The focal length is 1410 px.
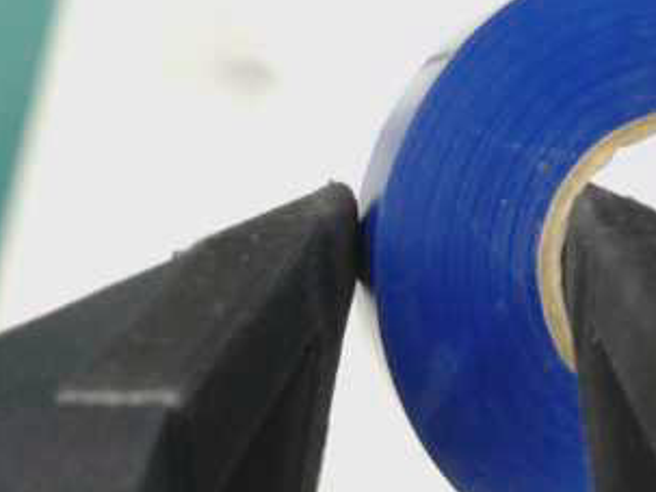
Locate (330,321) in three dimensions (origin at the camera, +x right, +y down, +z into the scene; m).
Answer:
(0.000, 0.008, 0.145)

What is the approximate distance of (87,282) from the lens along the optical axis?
226mm

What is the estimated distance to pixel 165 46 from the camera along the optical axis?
24.3cm

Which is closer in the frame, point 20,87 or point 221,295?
point 221,295

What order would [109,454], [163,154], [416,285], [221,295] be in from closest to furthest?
[109,454]
[221,295]
[416,285]
[163,154]

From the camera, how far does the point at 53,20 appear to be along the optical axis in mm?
260

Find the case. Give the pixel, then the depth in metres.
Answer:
[174, 14], 0.240 metres

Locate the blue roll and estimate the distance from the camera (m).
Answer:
(475, 298), 0.151 m

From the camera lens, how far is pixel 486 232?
0.151m

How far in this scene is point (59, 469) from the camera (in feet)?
0.275

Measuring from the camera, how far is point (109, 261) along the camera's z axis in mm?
236

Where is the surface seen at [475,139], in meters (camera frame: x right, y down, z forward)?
(0.016, -0.011, 0.151)

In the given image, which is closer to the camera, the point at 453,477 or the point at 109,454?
the point at 109,454

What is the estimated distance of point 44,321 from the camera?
110 mm

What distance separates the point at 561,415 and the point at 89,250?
0.315 feet

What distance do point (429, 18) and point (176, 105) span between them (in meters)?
0.049

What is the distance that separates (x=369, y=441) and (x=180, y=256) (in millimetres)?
135

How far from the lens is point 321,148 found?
266 mm
